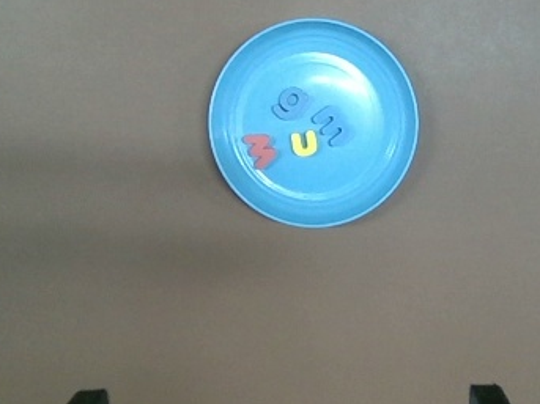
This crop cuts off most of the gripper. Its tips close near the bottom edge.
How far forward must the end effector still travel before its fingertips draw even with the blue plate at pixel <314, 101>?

About 438 millimeters, forward only.

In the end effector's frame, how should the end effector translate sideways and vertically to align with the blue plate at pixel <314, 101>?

You'd move 3 millimeters left and 80 millimeters up.

